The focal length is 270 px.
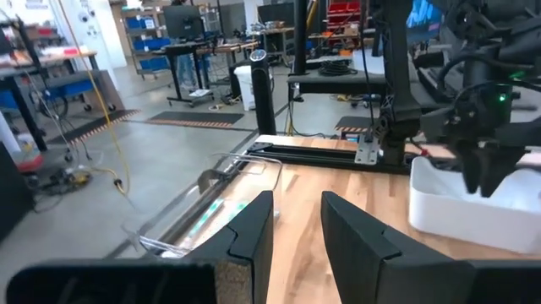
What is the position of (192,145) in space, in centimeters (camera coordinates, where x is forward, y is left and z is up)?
(312.8, 92.1, 10.1)

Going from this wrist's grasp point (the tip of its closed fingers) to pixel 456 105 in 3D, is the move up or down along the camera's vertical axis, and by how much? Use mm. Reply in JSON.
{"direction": "up", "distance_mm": 86}

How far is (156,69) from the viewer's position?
5531mm

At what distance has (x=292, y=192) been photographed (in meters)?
0.61

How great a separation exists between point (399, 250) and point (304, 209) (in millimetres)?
505

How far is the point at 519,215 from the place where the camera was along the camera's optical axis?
38.5 cm

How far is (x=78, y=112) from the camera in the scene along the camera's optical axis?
435.7 cm

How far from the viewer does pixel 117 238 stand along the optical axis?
1.82 metres

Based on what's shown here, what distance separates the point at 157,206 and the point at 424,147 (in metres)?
1.95

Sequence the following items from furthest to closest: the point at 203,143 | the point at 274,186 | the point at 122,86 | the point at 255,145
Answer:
the point at 122,86
the point at 203,143
the point at 255,145
the point at 274,186

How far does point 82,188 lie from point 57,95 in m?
1.59

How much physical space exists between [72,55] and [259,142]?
4.17 metres

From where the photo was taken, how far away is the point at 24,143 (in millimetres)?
2883

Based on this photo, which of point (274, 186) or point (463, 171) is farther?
point (274, 186)

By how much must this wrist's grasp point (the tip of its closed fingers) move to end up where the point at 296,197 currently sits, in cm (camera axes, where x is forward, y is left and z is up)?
(48.6, -4.0, -7.4)

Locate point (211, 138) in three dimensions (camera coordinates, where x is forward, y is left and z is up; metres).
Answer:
(3.264, 0.729, 0.186)

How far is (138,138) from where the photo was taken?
347.3 cm

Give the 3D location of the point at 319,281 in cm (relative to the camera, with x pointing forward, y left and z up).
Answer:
(39.9, -6.9, -18.6)

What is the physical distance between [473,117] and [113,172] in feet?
9.71

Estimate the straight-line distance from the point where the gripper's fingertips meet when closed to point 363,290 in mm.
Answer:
46

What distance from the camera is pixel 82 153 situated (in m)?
3.09

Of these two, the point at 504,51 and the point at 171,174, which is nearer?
the point at 504,51

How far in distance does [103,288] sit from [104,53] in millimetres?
5993

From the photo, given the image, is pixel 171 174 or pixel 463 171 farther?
pixel 171 174

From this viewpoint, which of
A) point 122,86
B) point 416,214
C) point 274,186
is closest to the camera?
point 416,214

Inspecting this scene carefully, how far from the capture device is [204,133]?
3455 millimetres

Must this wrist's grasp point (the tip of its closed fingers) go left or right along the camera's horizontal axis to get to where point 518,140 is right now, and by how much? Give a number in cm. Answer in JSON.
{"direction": "right", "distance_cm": 27.5}
